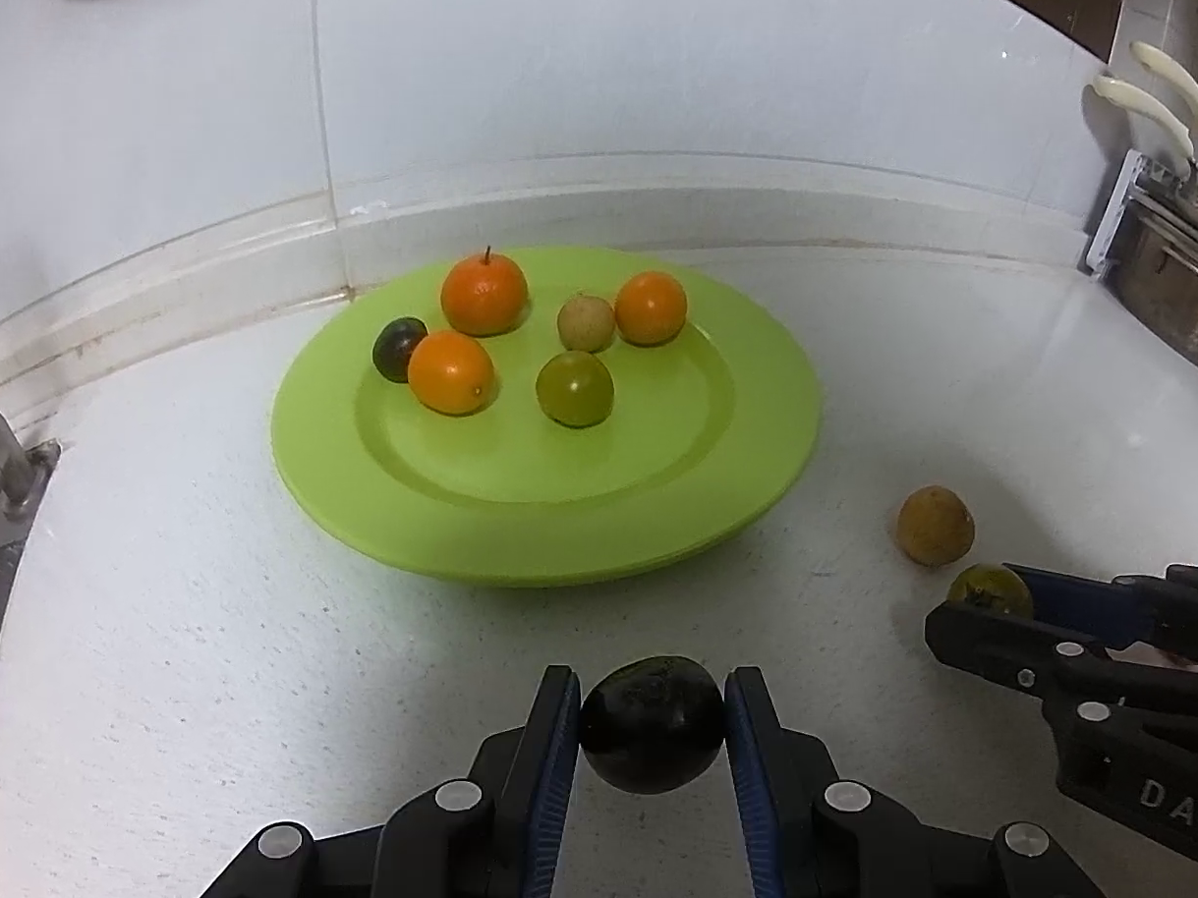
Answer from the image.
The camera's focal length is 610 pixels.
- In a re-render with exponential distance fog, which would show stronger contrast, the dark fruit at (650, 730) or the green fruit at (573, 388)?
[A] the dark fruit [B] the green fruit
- A
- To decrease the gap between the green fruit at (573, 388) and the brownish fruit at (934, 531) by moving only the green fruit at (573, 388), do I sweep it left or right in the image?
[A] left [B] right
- B
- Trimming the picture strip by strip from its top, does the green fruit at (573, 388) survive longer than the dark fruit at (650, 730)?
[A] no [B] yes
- A
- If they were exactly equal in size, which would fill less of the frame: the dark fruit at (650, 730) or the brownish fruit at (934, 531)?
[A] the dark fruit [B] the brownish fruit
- B
